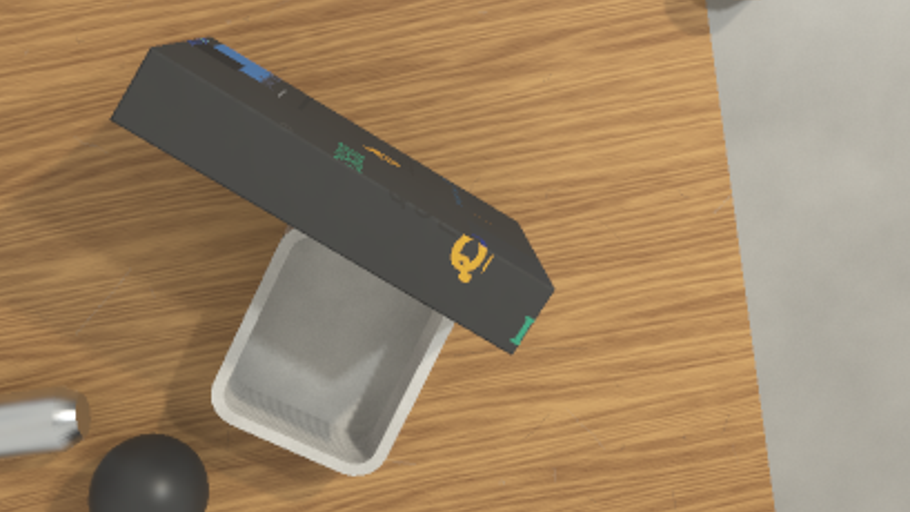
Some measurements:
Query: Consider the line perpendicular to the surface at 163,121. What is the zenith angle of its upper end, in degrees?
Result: roughly 0 deg
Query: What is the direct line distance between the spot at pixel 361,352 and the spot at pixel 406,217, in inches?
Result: roughly 5 in
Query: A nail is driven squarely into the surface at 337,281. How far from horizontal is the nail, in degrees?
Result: roughly 90 deg
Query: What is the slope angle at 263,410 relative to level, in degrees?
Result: roughly 90 deg
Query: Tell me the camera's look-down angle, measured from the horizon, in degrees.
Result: roughly 76 deg
